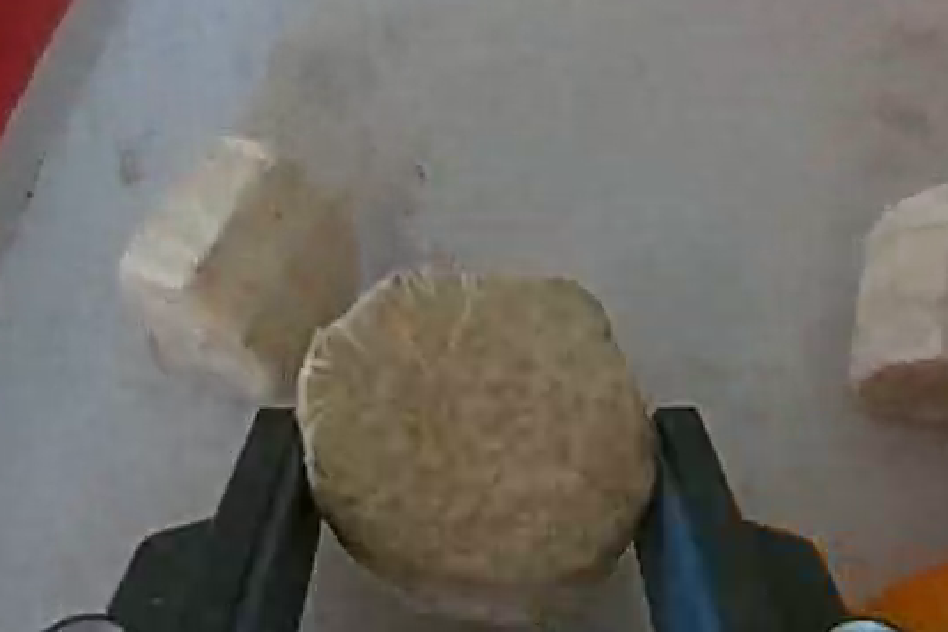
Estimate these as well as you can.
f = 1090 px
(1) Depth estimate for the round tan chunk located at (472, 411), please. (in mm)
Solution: ~101mm.
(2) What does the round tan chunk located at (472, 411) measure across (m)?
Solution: ~0.033m.
